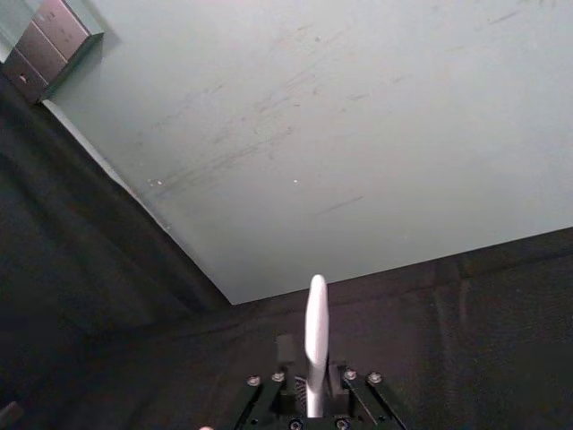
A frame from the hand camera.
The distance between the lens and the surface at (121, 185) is 34.5 inches.
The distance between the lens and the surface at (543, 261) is 12.4 inches.
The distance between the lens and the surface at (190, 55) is 25.5 inches.
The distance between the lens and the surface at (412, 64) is 21.7 inches.
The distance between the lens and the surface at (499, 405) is 9.8 inches.
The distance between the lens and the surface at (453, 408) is 10.4 inches.
